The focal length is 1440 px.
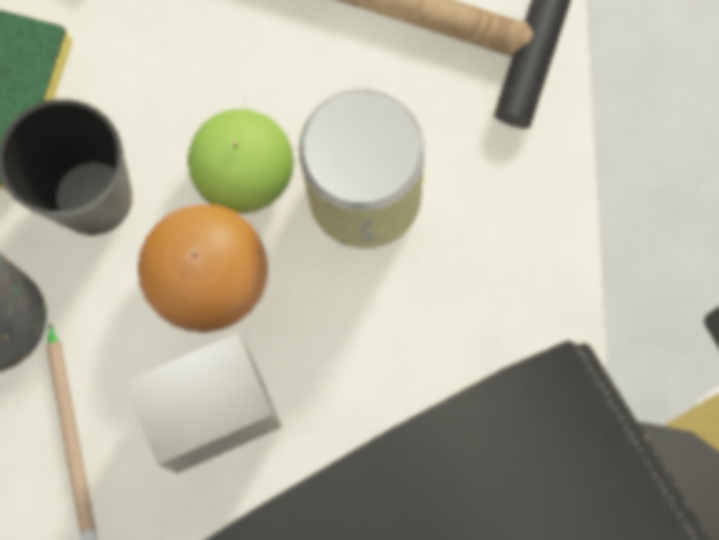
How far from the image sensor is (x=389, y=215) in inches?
33.74

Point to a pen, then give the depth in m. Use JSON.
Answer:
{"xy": [70, 444], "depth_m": 0.905}

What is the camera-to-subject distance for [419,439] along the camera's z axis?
225 millimetres

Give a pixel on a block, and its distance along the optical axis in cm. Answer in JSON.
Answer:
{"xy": [202, 404], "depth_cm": 84.0}

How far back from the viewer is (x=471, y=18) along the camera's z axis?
0.940 metres

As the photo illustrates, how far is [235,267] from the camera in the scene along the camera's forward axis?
0.867m

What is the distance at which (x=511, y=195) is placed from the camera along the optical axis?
3.087 ft

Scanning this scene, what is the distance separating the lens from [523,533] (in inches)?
8.83

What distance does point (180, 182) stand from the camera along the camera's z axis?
948mm

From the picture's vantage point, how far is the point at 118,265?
93.8cm
